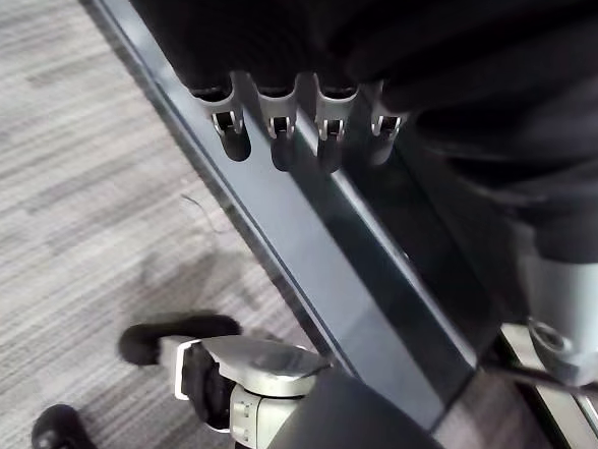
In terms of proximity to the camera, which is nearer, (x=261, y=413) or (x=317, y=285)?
(x=261, y=413)

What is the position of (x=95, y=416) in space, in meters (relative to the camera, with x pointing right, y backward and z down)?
(-0.313, -0.480, 0.296)

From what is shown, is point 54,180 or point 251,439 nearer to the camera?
point 251,439

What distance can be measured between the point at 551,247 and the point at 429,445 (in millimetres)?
119

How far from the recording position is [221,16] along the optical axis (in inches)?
2.73

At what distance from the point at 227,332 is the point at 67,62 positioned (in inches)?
21.36

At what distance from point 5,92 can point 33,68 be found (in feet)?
0.190

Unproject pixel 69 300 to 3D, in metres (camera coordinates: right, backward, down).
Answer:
(-0.360, -0.505, 0.121)

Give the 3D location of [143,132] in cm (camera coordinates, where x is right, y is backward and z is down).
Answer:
(-27.9, -58.7, -16.5)

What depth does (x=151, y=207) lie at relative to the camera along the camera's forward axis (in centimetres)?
56.7

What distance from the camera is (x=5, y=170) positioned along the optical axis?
1.684 feet

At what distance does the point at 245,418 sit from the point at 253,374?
0.117ft

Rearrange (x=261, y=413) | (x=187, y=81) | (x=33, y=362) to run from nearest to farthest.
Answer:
(x=187, y=81), (x=261, y=413), (x=33, y=362)

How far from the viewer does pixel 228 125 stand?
0.142 meters

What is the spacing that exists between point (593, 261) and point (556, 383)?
68.5cm

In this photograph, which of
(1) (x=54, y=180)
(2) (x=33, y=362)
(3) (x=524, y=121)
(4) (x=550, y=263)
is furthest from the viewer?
(1) (x=54, y=180)

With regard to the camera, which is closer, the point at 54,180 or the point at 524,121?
the point at 524,121

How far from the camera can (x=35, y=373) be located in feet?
1.545

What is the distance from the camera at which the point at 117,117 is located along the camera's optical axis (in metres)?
0.577

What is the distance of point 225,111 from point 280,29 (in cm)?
6.5

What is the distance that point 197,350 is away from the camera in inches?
12.60

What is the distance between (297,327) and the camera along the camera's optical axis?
0.603 meters

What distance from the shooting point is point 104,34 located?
59.0 centimetres
